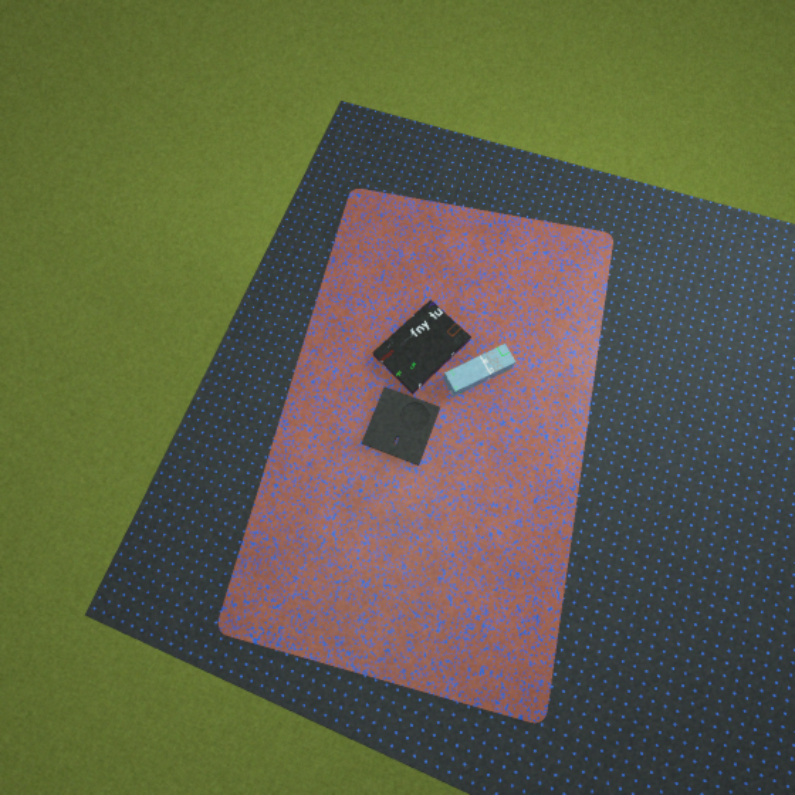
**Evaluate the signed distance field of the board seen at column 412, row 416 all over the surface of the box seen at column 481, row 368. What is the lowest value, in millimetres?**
25 mm

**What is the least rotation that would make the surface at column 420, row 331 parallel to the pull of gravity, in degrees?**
90°

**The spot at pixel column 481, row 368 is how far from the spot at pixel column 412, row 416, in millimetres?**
119 mm

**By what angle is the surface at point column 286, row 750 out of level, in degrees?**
0°

